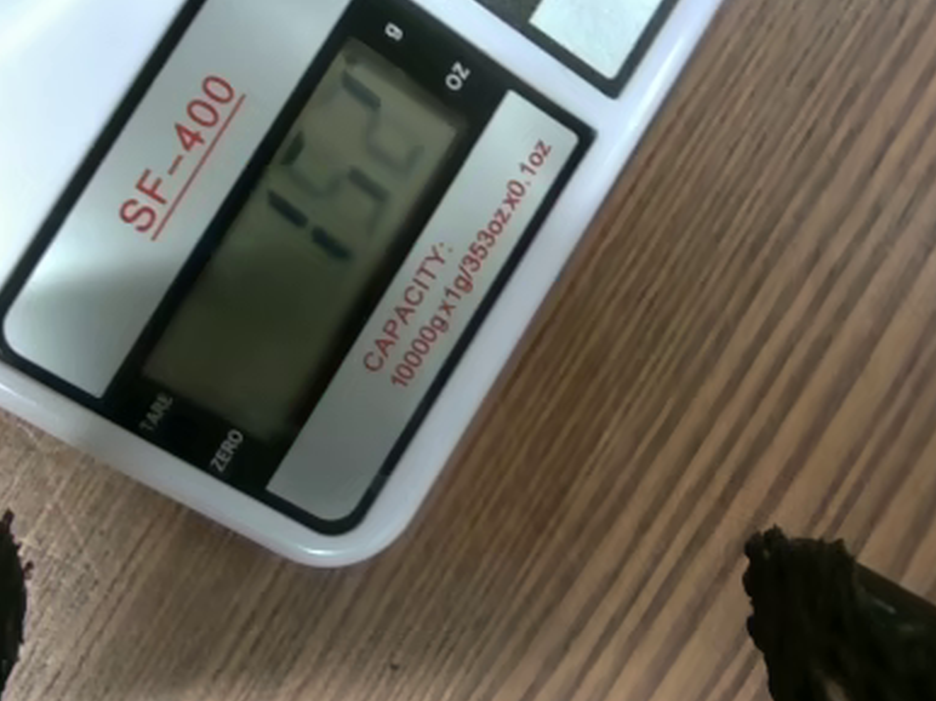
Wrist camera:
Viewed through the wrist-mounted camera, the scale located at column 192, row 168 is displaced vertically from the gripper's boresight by 4.2 centimetres up.
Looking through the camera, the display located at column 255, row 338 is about 10.4 centimetres away.
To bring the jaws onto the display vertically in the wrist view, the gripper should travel 2.1 centimetres up.
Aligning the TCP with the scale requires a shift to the left.
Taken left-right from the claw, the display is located 1.9 centimetres to the left.
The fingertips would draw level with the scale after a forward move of 2.7 centimetres.
